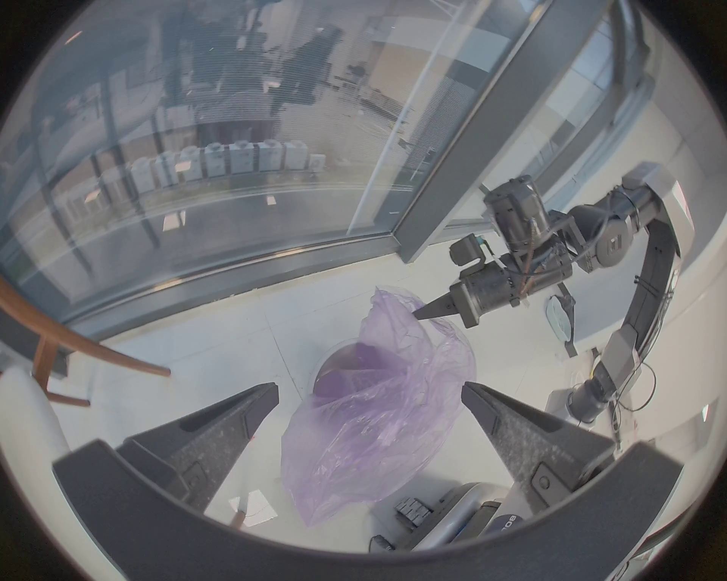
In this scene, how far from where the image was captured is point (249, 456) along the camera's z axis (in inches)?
14.10

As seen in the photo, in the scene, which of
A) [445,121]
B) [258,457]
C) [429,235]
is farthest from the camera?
[429,235]

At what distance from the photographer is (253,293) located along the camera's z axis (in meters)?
0.559

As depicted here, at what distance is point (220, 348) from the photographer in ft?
1.473

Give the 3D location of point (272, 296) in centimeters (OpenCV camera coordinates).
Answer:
(-28.5, 1.6, 58.2)

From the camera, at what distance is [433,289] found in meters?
0.899

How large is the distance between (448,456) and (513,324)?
916 millimetres

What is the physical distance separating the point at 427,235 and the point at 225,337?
78.2 cm

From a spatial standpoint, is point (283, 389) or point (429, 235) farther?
point (429, 235)

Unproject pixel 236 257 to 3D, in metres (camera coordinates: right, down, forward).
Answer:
(-0.394, -0.107, 0.542)

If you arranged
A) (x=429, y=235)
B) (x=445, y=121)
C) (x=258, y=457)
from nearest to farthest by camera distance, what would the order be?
1. (x=258, y=457)
2. (x=445, y=121)
3. (x=429, y=235)

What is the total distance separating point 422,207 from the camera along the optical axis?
2.391ft

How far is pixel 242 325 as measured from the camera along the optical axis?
19.81 inches

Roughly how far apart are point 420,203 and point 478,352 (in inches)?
28.22

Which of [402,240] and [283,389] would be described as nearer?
[283,389]

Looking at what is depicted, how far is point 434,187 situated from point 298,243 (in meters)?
0.539

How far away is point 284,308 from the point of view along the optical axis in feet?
1.907

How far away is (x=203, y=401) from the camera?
36.9 centimetres

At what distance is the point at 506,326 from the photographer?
3.326 feet

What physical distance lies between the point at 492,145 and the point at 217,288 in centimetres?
91.2

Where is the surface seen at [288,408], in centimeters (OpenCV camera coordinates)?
(-19.9, 31.2, 45.9)

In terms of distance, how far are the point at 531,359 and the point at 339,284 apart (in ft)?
4.231

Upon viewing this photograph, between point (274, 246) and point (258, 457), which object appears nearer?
point (258, 457)
